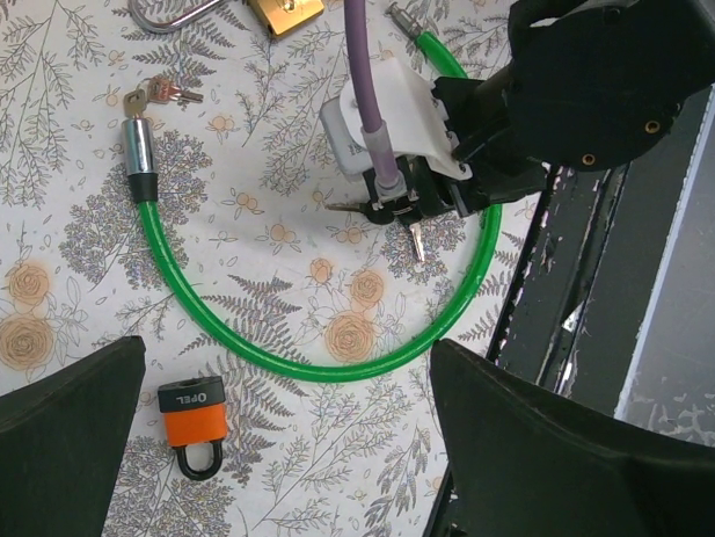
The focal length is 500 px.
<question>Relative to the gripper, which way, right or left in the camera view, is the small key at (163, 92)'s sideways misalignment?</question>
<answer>left</answer>
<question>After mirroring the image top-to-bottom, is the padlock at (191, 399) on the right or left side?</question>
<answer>left</answer>
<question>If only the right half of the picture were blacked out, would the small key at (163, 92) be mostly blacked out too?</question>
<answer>no</answer>
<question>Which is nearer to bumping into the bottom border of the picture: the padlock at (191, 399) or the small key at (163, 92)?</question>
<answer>the padlock</answer>
